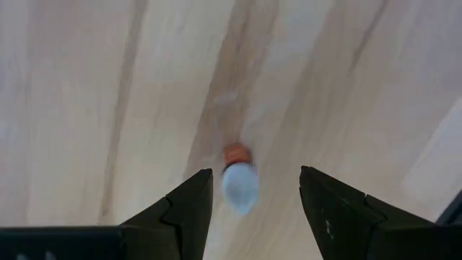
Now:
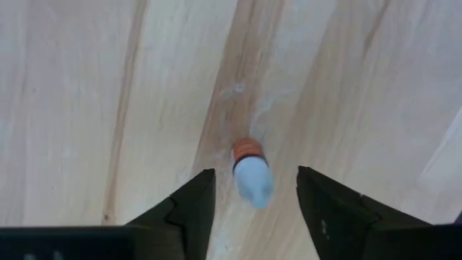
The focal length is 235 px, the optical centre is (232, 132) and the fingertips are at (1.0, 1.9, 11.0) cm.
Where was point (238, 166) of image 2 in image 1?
[227, 171]
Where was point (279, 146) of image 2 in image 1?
[267, 152]
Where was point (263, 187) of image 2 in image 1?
[249, 192]
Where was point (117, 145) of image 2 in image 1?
[114, 146]
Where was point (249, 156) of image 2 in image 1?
[238, 162]
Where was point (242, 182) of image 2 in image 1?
[229, 187]
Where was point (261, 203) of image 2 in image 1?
[247, 207]
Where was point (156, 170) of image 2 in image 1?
[151, 171]
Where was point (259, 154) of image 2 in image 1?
[248, 159]
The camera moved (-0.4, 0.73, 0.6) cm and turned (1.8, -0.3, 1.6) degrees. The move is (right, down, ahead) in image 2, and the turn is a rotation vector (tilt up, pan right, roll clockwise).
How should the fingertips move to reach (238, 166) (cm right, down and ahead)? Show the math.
Match in image 1: (227, 171)
Lens distortion: small
With the camera's turn undone = (227, 171) rotated by (-1.8, 0.3, -1.6) degrees = (229, 179)
Parallax in y = 179 - 166 = 13 px
Pixels from centre = 179 - 132 = 47 px
Depth = (focal length · move down - pixels from centre · move ahead) / parallax = (235 · 0.73 - 47 · 0.6) / 13 = (171.55 - 28.2) / 13 = 143.35 / 13 = 11.0 cm
Right of the camera = (x - centre x) · depth / focal length = (238 - 232) · 11.0 / 235 = 0.3 cm
Down from the camera = (y - centre y) · depth / focal length = (166 - 132) · 11.0 / 235 = 1.6 cm
Offset = (right, down, depth) - fingertips = (0.3, 1.6, 11.0) - (1.0, 1.9, 11.0) = (-0.7, -0.3, 0.0) cm
Between the fingers? yes
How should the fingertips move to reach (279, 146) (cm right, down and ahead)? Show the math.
Match in image 1: (267, 152)
Lens distortion: small
With the camera's turn undone = (267, 152) rotated by (-1.8, 0.3, -1.6) degrees = (269, 158)
Parallax in y = 158 - 146 = 12 px
Pixels from centre = 158 - 132 = 26 px
Depth = (focal length · move down - pixels from centre · move ahead) / parallax = (235 · 0.73 - 26 · 0.6) / 12 = (171.55 - 15.6) / 12 = 155.95 / 12 = 13.0 cm
Right of the camera = (x - centre x) · depth / focal length = (279 - 232) · 13.0 / 235 = 2.6 cm
Down from the camera = (y - centre y) · depth / focal length = (146 - 132) · 13.0 / 235 = 0.8 cm
Offset = (right, down, depth) - fingertips = (2.6, 0.8, 13.0) - (1.0, 1.9, 11.0) = (1.6, -1.1, 2.0) cm
Between the fingers? no
